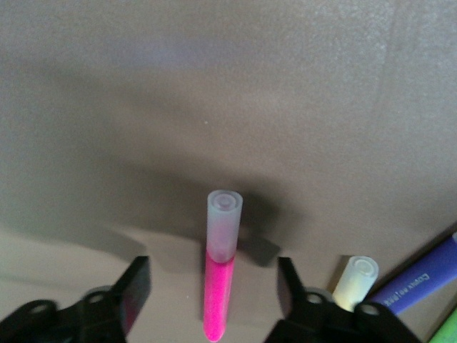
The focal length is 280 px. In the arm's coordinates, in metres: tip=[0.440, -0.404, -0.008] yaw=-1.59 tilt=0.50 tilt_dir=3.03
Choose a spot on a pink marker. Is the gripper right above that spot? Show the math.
Pink marker: pixel (218, 293)
Where the gripper would land: (212, 279)
Offset right in the image ≈ 0.004 m
Offset up in the image ≈ -0.005 m
Image right, in the arm's axes = (cos(yaw), sin(yaw)) = (cos(-1.59), sin(-1.59)) = (-0.019, -1.000)
Image up, in the arm's axes = (-sin(yaw), cos(yaw)) = (1.000, -0.019)
Move = offset right × image right + offset up × image up = 0.004 × (-0.019, -1.000) + (-0.005) × (1.000, -0.019) = (-0.005, -0.004) m
Goal = tip + move = (0.440, -0.404) + (-0.005, -0.004) = (0.435, -0.408) m
Length of the move = √((-0.005)² + (-0.004)²) = 0.006 m
Lined up (within 0.02 m)? 0.006 < 0.02, so yes
